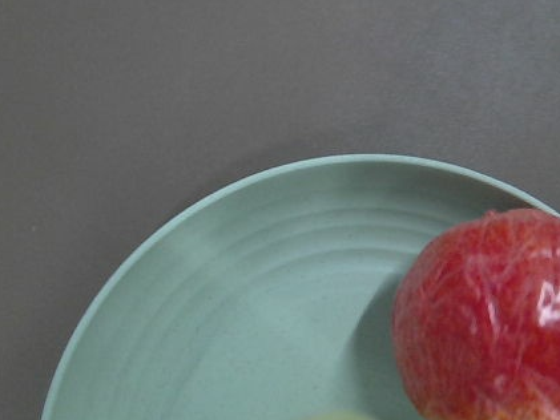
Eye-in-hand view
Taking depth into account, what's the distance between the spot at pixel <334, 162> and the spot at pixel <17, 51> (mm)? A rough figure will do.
137 mm
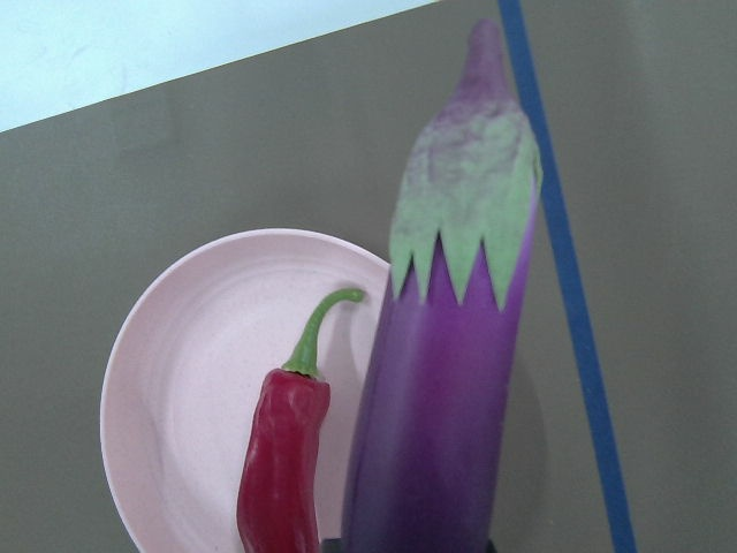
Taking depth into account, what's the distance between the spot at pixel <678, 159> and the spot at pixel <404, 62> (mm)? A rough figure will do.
137 mm
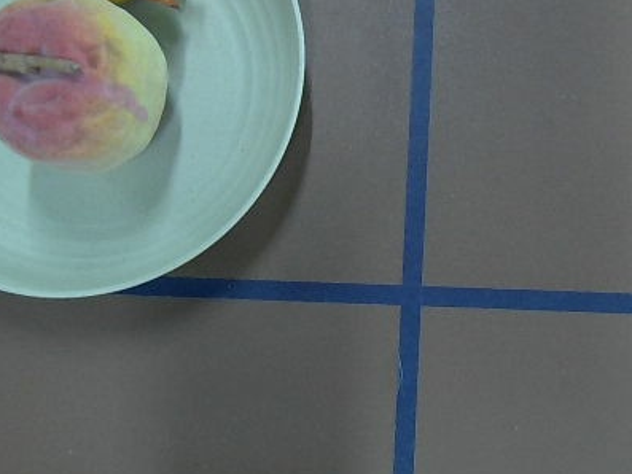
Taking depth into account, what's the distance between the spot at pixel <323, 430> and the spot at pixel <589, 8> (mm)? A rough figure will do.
259 mm
